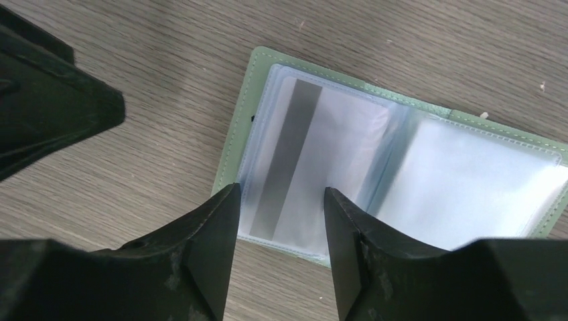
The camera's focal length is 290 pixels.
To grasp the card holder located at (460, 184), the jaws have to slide right.
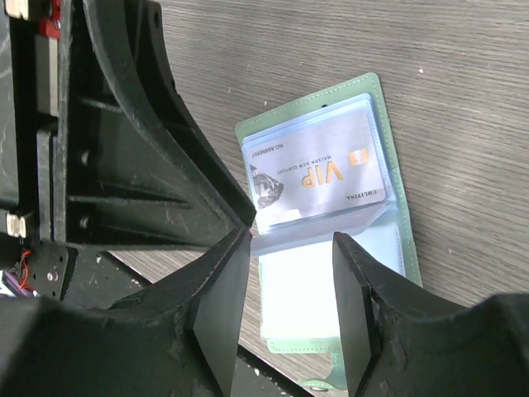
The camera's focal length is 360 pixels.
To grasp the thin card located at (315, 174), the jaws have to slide right.
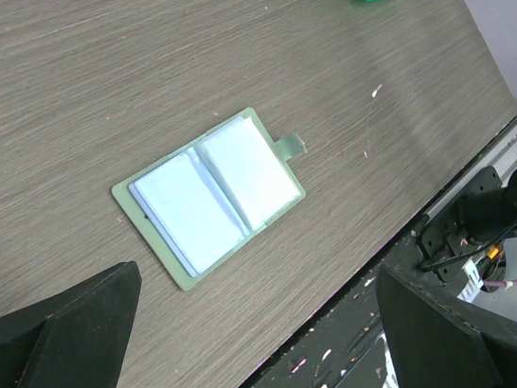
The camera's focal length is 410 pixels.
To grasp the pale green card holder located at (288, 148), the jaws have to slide right.
